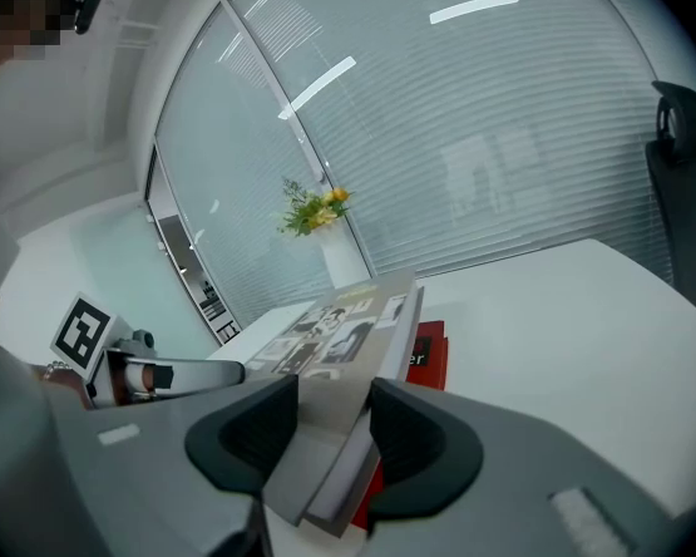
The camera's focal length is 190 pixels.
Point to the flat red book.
[429, 350]
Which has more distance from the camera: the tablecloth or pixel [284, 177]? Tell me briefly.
I don't see the tablecloth anywhere in the frame.
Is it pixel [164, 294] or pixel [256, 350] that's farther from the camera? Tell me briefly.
Of pixel [164, 294] and pixel [256, 350], the camera is farther from pixel [164, 294].
